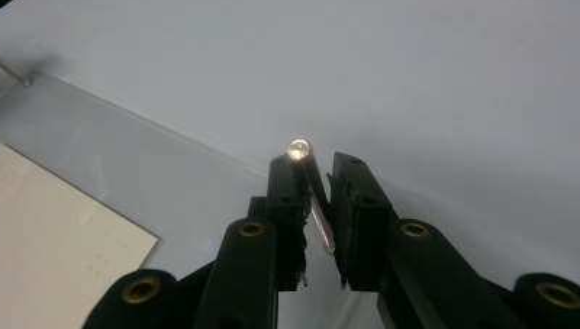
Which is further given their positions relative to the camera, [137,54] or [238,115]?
[137,54]

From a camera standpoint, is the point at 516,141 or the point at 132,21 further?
the point at 132,21

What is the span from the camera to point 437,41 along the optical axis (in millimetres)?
177

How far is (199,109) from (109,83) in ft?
0.330

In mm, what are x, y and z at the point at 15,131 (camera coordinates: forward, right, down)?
(244, -218, -26)

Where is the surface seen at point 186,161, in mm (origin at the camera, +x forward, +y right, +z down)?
(177, -59, -2)

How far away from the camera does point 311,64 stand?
7.65 inches

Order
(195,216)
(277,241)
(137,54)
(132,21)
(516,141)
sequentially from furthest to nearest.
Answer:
(132,21)
(137,54)
(195,216)
(516,141)
(277,241)

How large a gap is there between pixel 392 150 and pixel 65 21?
38.0cm

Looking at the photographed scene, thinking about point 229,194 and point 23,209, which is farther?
point 23,209

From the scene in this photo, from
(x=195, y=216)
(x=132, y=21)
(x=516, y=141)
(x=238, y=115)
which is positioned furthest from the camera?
(x=132, y=21)

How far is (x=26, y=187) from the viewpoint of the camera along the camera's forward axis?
202 millimetres

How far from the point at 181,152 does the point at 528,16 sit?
0.203 m

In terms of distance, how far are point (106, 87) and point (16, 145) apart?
0.079 metres

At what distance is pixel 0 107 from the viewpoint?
271 mm

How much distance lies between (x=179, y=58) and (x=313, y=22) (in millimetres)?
104

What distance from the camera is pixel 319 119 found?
169 millimetres

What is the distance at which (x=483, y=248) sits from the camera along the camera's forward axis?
0.115 m

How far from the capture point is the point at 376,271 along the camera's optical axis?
0.078m

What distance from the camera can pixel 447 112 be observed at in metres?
0.151

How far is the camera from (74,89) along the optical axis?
0.833 ft

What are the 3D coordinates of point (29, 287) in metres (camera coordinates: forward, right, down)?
(0.158, -0.134, 0.064)

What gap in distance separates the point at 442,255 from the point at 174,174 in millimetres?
146
